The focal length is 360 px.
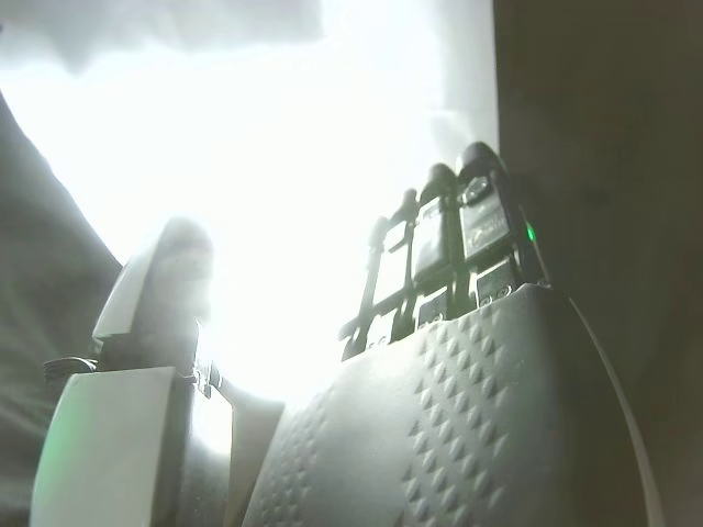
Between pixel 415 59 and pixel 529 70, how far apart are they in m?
0.082

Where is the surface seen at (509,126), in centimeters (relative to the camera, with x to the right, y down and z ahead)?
(10.3, -12.0, 28.2)

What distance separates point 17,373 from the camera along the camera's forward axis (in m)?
0.679

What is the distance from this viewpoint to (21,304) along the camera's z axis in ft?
2.168

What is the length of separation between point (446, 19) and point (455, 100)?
52 mm

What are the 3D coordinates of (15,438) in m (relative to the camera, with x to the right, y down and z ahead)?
(-0.720, 0.316, 0.699)

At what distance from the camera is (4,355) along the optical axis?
66.3 centimetres

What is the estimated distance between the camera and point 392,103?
0.302 m

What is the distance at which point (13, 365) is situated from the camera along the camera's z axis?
0.674m

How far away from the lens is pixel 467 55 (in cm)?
25.2

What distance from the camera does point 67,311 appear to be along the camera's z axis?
0.702m

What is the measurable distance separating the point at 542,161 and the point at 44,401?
969 mm

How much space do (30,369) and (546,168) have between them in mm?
942

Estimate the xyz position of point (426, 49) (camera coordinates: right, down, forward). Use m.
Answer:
(0.036, -0.166, 0.259)

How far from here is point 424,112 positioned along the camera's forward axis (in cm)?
29.0

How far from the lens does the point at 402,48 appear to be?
269 mm
